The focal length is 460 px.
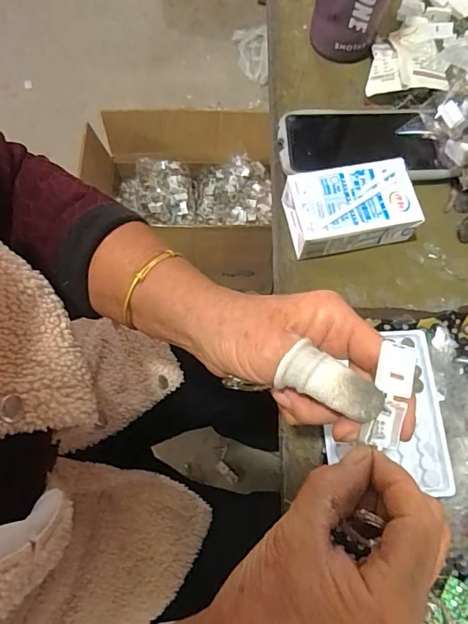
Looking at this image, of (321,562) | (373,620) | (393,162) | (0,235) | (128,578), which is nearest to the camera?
(373,620)

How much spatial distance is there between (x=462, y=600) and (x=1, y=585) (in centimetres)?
30.1

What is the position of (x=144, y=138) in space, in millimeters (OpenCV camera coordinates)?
(-199, -385, 1013)

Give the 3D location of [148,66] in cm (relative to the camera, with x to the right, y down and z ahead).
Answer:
(-25.6, -73.8, 136.8)

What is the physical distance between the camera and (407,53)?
0.464 metres

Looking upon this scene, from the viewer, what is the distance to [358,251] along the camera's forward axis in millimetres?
425

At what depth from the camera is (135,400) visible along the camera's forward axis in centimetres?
47.6

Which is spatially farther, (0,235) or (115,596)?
(115,596)

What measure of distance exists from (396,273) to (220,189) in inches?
27.63

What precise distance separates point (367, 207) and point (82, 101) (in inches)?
52.37

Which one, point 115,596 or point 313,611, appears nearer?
point 313,611

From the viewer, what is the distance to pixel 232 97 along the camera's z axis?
1359mm

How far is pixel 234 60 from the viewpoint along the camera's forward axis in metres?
1.396

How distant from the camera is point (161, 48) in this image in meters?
1.370

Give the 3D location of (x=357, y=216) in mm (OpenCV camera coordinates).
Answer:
(106, -81, 389)

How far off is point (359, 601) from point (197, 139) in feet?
3.189

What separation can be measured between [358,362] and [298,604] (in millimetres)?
120

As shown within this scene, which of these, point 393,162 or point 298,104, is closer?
point 393,162

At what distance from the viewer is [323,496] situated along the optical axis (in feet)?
0.692

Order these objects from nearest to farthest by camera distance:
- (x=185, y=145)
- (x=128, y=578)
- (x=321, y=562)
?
(x=321, y=562)
(x=128, y=578)
(x=185, y=145)

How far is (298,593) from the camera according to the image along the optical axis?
0.635 feet

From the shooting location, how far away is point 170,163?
39.74 inches

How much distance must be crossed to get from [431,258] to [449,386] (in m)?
0.122
